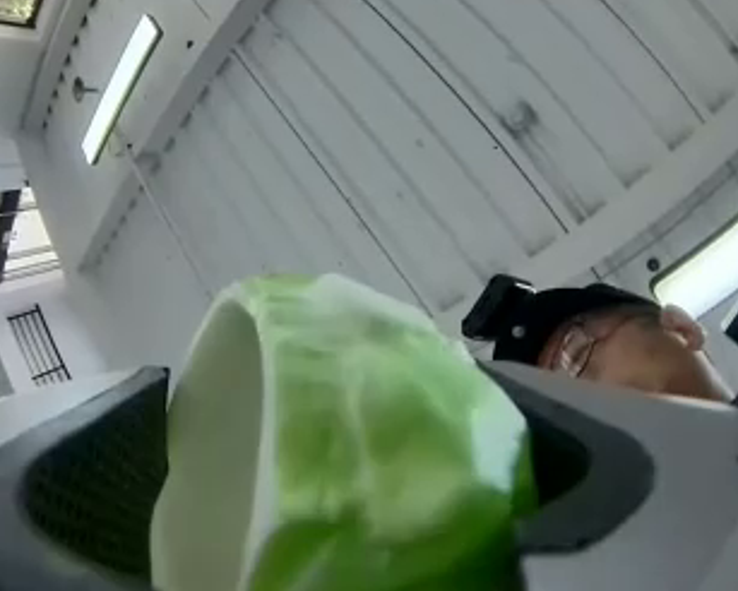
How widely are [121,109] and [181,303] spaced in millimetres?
1480

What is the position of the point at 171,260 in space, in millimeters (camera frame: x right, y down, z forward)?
(-1442, -206, 2440)

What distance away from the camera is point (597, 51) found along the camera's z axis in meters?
1.146

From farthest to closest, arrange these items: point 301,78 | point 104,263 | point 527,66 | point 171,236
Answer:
point 104,263 > point 171,236 > point 301,78 > point 527,66

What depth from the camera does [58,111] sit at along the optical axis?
8.376ft

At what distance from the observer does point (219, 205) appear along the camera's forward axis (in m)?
2.085

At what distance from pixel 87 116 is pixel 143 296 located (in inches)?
68.90

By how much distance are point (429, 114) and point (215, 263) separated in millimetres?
1635

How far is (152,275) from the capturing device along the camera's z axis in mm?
2591

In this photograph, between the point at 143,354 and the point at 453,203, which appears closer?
the point at 453,203

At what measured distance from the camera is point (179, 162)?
2104 mm

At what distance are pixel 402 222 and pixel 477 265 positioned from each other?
0.394 metres

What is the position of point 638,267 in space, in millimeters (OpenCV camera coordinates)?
(1135, -59, 1419)

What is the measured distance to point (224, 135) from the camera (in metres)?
1.889

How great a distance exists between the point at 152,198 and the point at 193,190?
1.307ft

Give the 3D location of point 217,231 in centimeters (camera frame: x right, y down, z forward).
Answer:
(-96.3, -38.1, 216.9)

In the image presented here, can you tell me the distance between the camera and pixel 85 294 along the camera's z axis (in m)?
2.889

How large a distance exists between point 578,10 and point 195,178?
2277mm

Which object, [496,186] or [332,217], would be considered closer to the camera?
[496,186]

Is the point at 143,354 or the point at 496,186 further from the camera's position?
the point at 143,354

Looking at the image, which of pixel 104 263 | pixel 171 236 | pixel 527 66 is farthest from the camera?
pixel 104 263

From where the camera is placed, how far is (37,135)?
2777 millimetres

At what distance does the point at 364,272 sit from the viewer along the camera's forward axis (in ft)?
6.177
